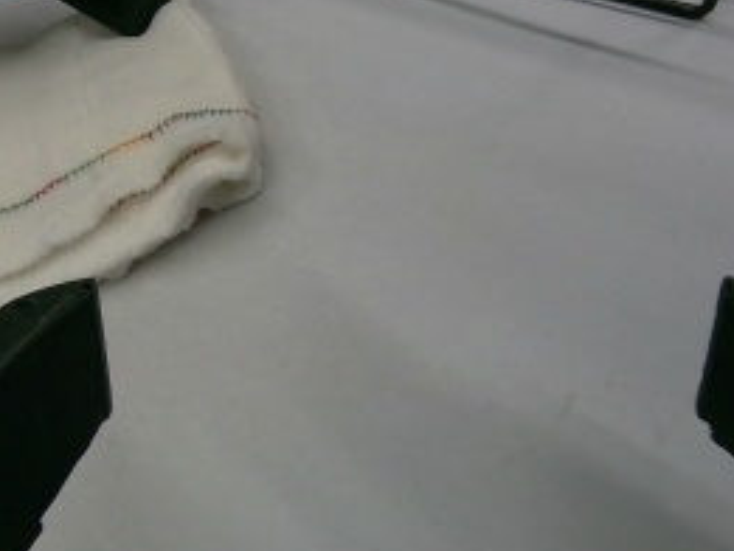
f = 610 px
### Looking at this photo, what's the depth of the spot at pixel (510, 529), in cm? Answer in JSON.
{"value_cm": 12.2}

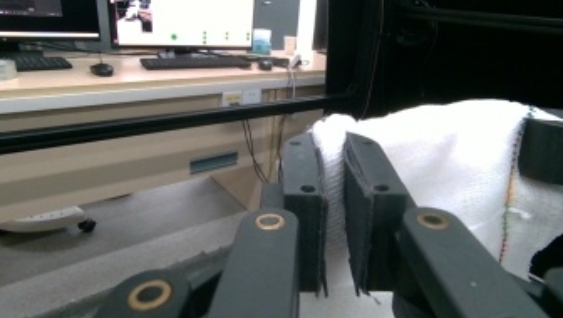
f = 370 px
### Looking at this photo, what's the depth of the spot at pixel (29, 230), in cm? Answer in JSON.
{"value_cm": 151.3}

